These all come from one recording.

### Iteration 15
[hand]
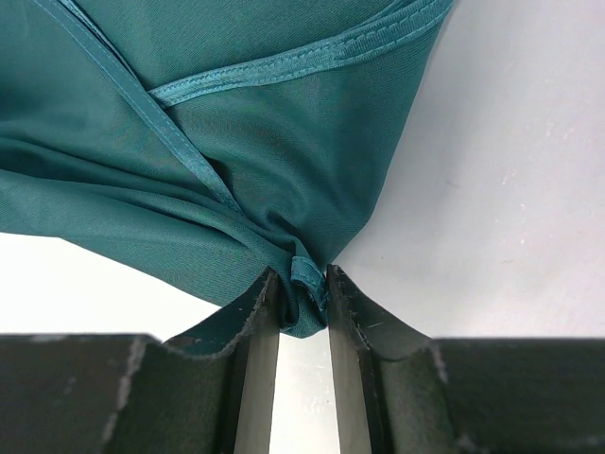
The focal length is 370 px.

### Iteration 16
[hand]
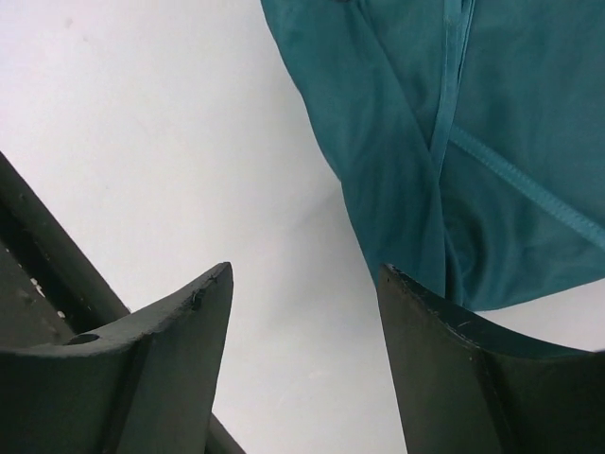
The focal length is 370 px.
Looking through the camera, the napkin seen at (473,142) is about two hundred three millimetres away.
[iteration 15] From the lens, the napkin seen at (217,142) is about one hundred fifty-two millimetres away.

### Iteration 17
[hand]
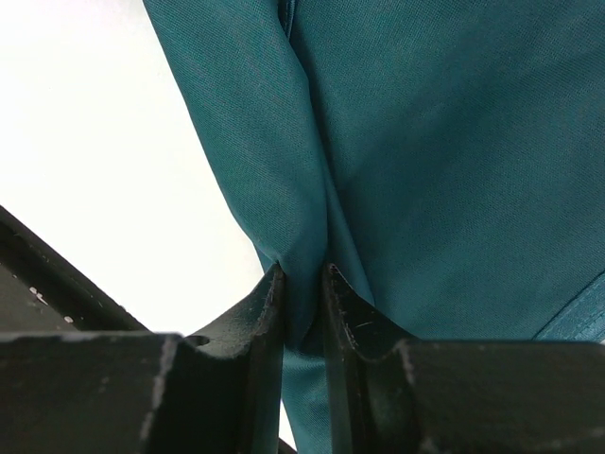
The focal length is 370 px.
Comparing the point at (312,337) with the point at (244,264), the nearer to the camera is the point at (312,337).
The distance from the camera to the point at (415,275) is one hundred forty-three millimetres.

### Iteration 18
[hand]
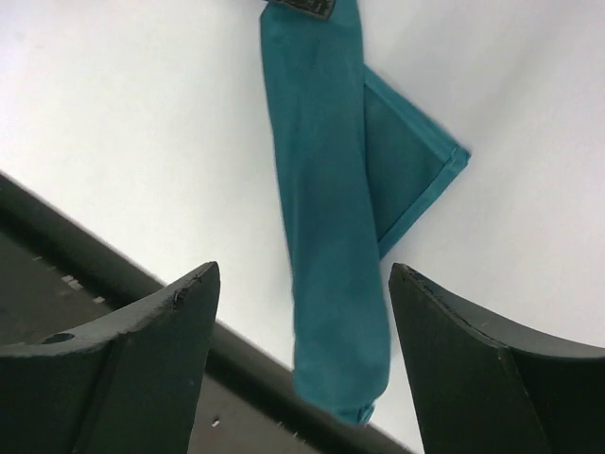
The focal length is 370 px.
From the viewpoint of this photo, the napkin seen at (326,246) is two hundred sixteen millimetres away.
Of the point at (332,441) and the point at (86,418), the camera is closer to the point at (86,418).
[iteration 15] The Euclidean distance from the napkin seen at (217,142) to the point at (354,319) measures ninety-eight millimetres.
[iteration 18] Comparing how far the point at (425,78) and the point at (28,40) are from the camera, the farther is the point at (28,40).
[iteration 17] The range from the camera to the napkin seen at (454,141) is one hundred twenty-five millimetres.
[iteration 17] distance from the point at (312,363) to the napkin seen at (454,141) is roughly ninety-five millimetres
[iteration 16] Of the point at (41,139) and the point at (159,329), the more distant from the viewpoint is the point at (41,139).
